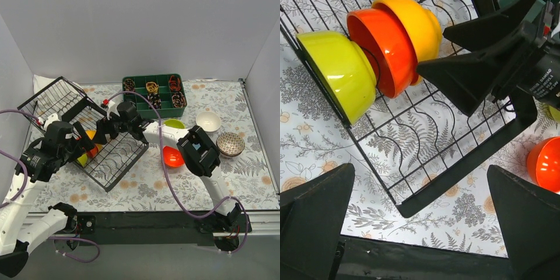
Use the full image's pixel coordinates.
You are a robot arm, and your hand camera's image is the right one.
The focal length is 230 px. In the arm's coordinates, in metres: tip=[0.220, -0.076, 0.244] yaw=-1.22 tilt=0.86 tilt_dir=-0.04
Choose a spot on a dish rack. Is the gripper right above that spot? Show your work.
Dish rack: pixel (444, 185)
Going straight down, the gripper lands at: (363, 140)
Error right in the picture ~ 0.112 m
Error up in the picture ~ -0.069 m
Picture right, in the arm's axes = (cos(yaw), sin(yaw)) = (cos(-1.22), sin(-1.22)) = (0.344, -0.939)
Picture up, in the arm's axes = (-sin(yaw), cos(yaw)) = (0.939, 0.344)
Move = error right * picture right + error up * picture up = 0.112 * (0.344, -0.939) + (-0.069) * (0.939, 0.344) = (-0.026, -0.129) m
Goal = tip + move = (0.220, -0.076) + (-0.026, -0.129) = (0.194, -0.205) m
Length of the move = sqrt((-0.026)**2 + (-0.129)**2) = 0.132 m
Lined up (within 0.02 m)? 0.132 >= 0.02, so no
